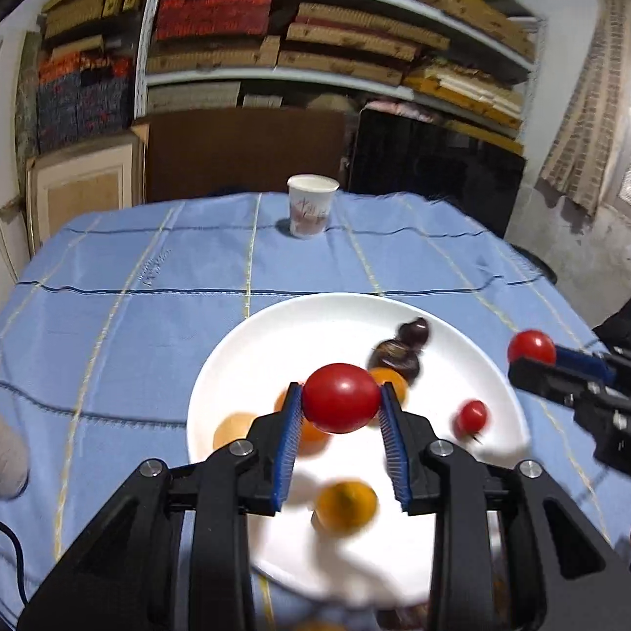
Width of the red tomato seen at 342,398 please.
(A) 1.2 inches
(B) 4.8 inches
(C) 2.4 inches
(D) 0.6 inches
A
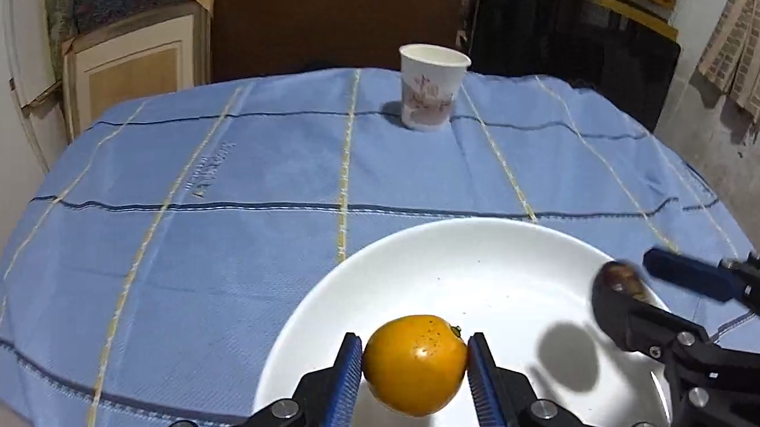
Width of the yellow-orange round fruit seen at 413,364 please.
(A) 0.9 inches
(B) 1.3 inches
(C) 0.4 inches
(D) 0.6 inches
B
